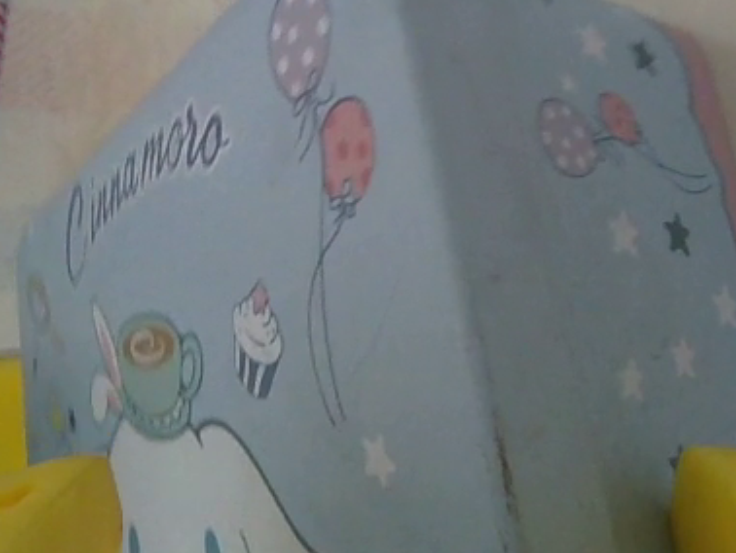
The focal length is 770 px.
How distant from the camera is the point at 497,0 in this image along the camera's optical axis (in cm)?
10.0

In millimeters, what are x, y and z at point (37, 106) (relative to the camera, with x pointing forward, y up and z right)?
(475, 108, -208)

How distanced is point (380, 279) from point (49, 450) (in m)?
0.14

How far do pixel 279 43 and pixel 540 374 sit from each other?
0.187 feet

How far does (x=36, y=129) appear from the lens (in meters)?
0.47

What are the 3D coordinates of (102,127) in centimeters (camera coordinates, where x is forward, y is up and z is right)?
(38.1, 7.5, -13.4)

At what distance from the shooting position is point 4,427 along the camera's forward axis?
23.6 cm

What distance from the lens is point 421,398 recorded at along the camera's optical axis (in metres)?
0.09

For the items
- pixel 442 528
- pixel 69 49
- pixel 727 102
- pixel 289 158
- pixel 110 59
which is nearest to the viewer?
pixel 442 528

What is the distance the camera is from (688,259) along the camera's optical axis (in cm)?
11.2

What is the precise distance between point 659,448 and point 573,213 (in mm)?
31

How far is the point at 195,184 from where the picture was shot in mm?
126

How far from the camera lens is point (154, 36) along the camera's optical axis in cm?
32.9

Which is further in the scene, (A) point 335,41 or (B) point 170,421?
(B) point 170,421

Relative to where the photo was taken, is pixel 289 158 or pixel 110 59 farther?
pixel 110 59

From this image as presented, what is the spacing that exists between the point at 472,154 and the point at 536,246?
0.01 m

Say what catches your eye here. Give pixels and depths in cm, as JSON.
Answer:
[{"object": "tin", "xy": [407, 281], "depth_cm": 8.6}]

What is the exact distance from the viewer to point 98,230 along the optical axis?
0.16 metres
